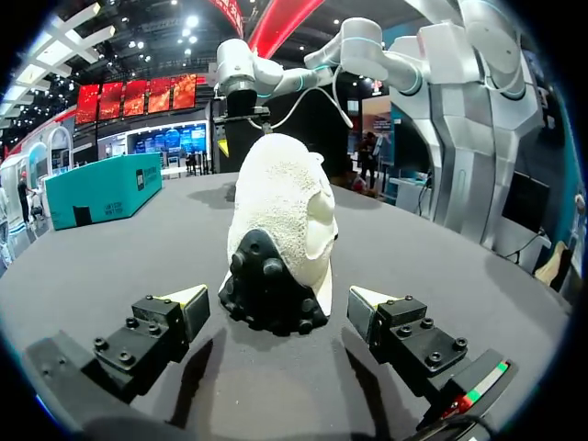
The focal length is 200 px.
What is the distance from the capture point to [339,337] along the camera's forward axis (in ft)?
0.382

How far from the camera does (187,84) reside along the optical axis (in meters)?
4.669

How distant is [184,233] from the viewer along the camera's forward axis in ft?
0.904

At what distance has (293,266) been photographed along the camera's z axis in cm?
10.1

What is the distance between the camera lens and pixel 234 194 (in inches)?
20.45

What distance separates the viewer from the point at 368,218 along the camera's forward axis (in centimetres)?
35.4

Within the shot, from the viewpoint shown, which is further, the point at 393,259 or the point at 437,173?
the point at 437,173

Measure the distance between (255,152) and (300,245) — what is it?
0.182 ft

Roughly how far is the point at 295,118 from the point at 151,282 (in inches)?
105.87

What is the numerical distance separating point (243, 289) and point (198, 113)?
6820mm

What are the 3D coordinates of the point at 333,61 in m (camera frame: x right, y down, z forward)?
(0.172, -0.588, 0.527)

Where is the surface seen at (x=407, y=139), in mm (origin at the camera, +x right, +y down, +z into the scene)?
(808, -543, 1047)

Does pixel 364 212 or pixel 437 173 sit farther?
pixel 437 173

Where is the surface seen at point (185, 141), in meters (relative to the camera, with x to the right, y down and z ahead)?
(-3.249, -2.475, 5.222)

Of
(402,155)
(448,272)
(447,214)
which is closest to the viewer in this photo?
(448,272)

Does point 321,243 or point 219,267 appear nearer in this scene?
point 321,243

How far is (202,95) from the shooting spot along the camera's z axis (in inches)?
197.89

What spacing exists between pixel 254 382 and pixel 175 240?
23.4cm

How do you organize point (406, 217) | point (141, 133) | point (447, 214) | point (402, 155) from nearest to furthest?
point (406, 217), point (447, 214), point (402, 155), point (141, 133)

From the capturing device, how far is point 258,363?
0.097 meters

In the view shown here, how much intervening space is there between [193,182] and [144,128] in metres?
6.401

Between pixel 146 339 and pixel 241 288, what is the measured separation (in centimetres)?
7.2

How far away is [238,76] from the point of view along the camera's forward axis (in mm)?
366
